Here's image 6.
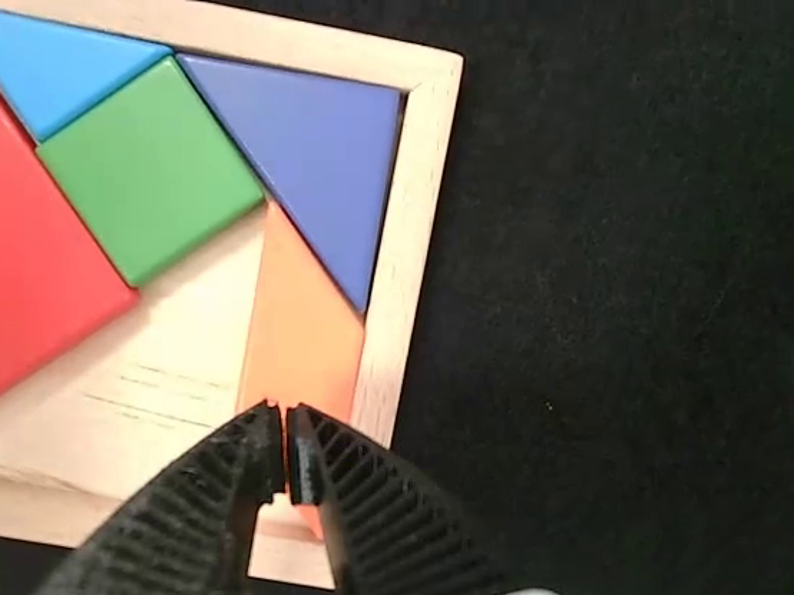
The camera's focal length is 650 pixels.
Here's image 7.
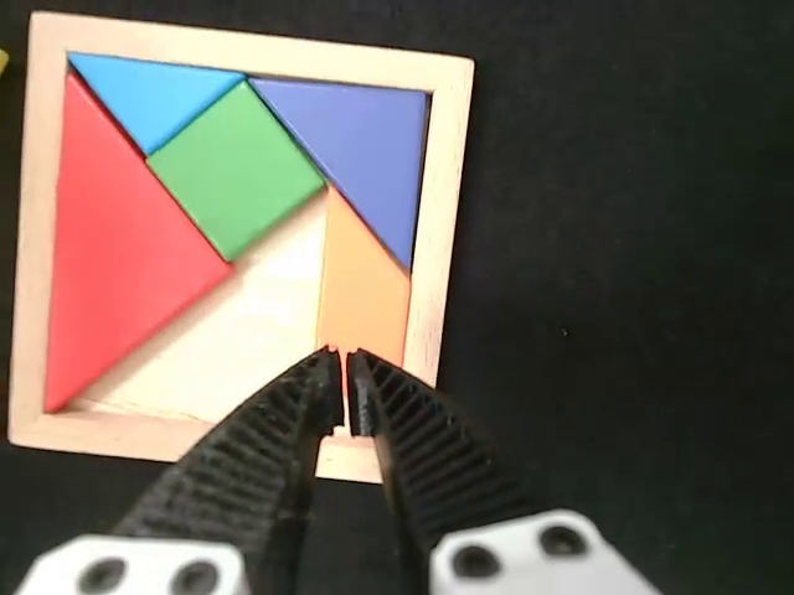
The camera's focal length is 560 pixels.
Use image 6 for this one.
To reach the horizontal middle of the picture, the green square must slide right.
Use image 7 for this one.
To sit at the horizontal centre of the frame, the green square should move right.
